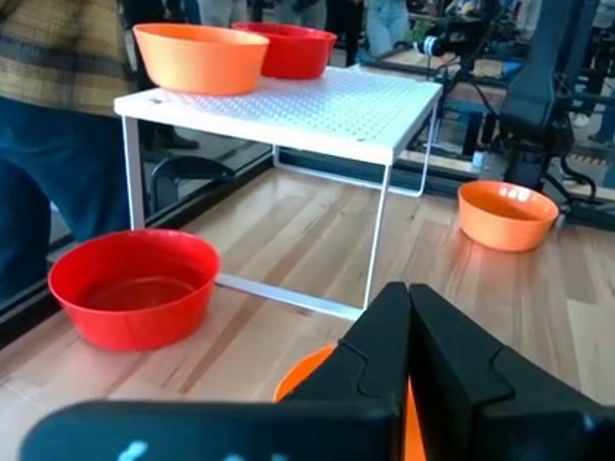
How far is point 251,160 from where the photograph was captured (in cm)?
70.7

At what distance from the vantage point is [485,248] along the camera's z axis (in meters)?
0.546

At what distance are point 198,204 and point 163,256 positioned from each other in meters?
0.146

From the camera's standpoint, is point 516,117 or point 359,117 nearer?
point 359,117

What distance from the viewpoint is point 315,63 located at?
0.560m

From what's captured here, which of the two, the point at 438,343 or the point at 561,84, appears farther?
the point at 561,84

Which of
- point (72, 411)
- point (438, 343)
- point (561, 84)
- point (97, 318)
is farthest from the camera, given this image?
point (561, 84)

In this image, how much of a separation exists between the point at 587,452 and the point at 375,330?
1.74 inches

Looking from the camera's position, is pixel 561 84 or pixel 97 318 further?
pixel 561 84

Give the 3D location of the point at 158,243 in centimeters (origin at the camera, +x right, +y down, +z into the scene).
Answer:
(-13.1, 1.2, 44.7)

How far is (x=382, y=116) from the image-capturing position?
1.406 feet

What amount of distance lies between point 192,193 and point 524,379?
1.838 ft

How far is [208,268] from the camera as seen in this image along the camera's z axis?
420 mm

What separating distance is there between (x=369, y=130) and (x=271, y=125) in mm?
78

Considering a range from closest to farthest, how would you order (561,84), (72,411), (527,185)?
(72,411) → (561,84) → (527,185)

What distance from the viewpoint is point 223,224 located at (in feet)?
1.862

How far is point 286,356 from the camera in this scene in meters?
0.374

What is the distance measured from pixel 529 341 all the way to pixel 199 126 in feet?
1.091

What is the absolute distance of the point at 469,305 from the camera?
1.447ft

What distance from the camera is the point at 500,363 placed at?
65 millimetres

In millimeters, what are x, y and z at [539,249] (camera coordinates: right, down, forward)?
(284, 23, 548)

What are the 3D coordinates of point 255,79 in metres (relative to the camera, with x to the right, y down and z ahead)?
(-0.048, -0.145, 0.464)

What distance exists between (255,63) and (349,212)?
0.770 ft
